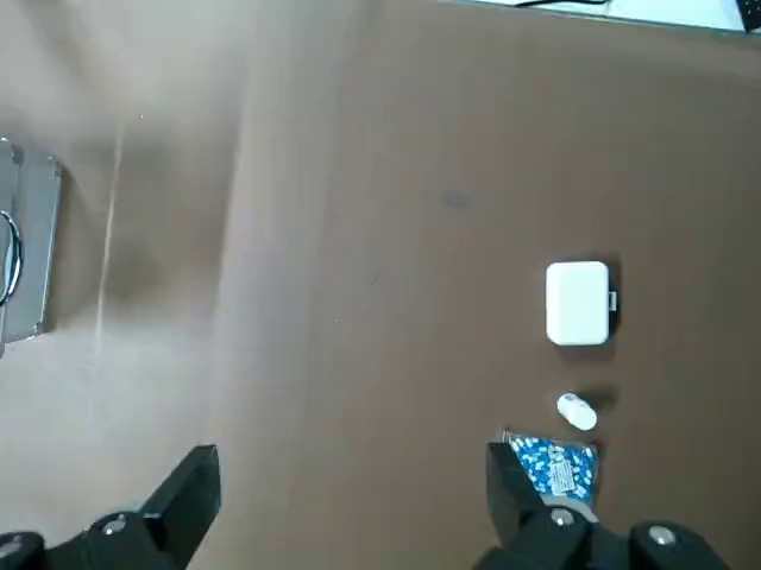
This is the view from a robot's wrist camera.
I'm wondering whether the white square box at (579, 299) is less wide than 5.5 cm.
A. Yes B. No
B
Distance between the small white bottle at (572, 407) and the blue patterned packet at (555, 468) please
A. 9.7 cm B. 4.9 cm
A
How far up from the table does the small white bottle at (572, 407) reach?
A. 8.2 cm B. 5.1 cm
B
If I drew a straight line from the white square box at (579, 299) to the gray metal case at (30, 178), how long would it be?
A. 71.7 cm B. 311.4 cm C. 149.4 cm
A
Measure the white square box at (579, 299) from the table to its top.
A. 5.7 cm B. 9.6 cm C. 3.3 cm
C
